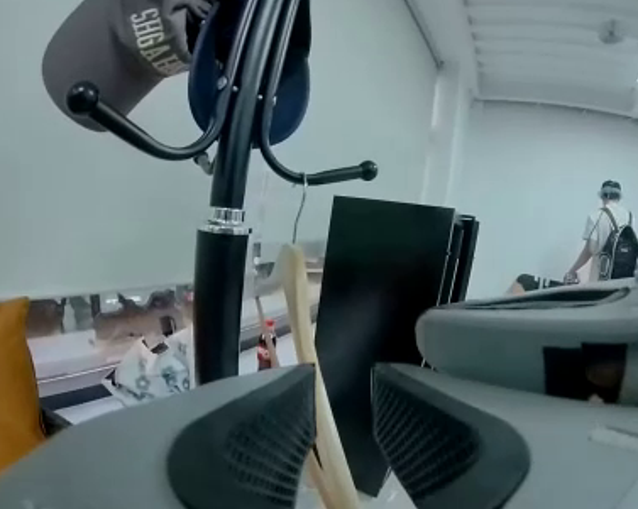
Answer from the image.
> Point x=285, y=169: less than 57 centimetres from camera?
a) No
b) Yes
b
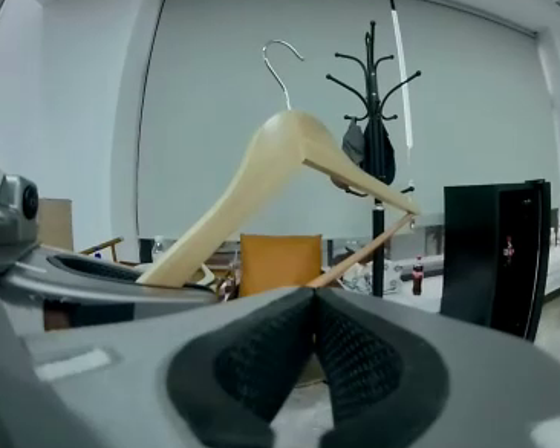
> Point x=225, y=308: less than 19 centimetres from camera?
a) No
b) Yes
b
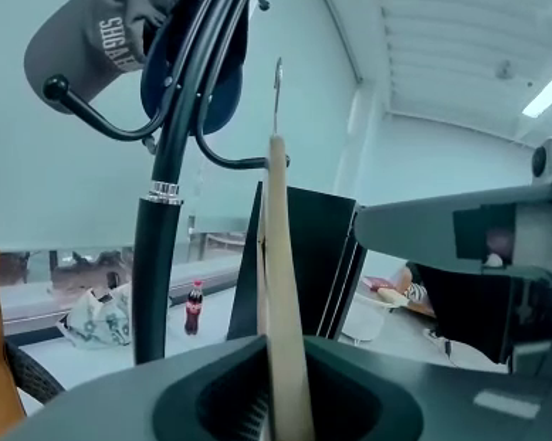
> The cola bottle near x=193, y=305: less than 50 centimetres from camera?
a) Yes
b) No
b
